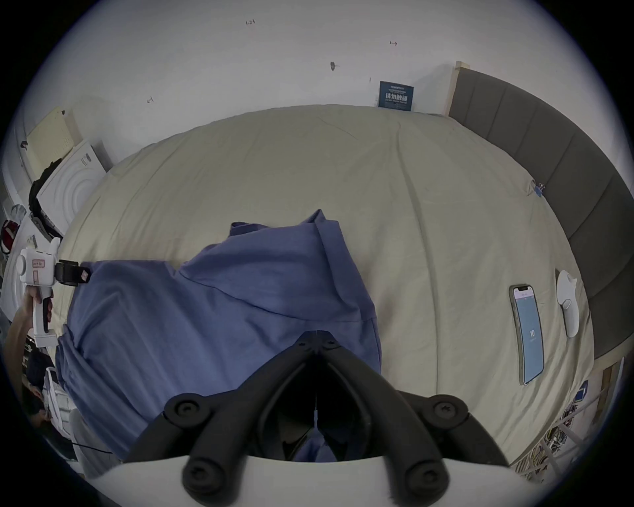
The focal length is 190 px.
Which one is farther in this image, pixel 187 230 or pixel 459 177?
pixel 459 177

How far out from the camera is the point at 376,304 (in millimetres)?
177

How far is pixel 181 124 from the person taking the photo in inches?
26.66

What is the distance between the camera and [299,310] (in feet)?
0.522

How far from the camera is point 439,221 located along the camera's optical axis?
0.749ft

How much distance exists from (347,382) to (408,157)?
0.397 metres

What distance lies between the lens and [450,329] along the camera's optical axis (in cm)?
15.6

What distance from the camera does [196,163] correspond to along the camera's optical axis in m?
0.365

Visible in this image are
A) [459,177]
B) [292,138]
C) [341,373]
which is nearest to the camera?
[341,373]

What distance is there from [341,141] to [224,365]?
17.47 inches

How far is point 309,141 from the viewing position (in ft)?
1.216

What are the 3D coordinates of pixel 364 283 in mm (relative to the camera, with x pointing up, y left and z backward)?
(-31, -49, -189)

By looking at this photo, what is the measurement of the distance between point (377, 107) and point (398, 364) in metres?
0.859

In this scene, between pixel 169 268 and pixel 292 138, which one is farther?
pixel 292 138

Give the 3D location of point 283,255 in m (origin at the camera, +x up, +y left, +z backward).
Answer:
(-0.001, 0.031, -0.167)

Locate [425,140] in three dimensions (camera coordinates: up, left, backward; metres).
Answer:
(0.298, -0.283, -0.379)

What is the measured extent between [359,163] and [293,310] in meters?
0.276

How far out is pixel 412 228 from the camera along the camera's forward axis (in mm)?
224

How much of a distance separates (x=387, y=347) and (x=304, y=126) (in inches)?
20.59

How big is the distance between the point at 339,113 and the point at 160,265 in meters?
0.636

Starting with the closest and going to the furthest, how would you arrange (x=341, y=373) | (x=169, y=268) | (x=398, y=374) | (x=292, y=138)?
(x=341, y=373), (x=398, y=374), (x=169, y=268), (x=292, y=138)

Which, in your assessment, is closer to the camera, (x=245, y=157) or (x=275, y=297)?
(x=275, y=297)

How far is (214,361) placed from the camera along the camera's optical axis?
0.146 m
